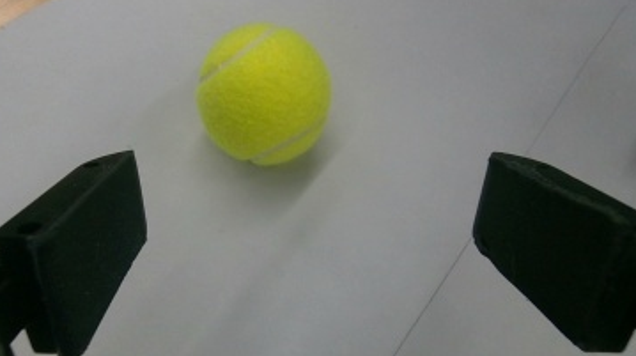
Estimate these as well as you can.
Tell me if the ball would slide into a 0.03 meters opening without touching the sides. No.
